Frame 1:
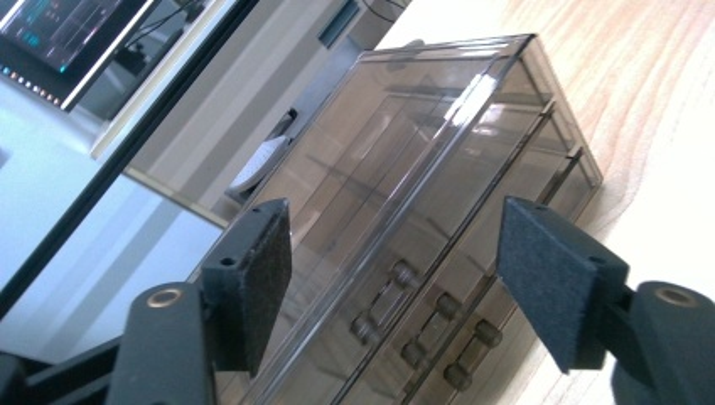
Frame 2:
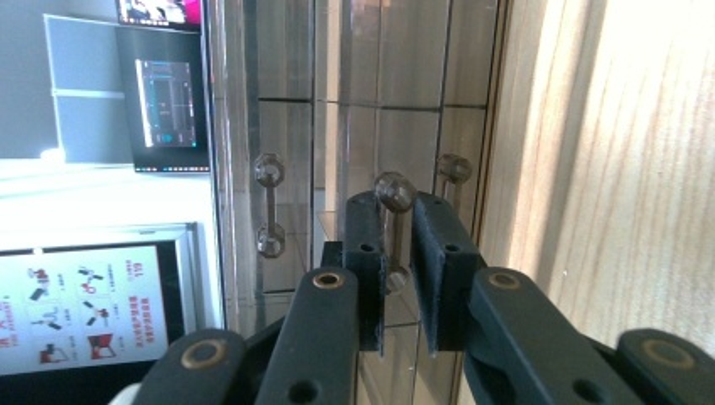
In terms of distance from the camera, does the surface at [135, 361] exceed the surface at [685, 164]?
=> yes
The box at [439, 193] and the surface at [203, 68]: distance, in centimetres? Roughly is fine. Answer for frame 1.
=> 106 cm
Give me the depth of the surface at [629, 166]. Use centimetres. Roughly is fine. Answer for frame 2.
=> 9 cm
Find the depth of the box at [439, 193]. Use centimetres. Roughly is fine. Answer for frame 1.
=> 14 cm
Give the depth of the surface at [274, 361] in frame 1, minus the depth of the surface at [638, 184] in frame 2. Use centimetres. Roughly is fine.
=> 4 cm
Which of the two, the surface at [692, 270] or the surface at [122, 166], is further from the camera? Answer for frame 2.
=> the surface at [122, 166]
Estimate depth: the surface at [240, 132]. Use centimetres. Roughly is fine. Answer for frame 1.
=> 135 cm
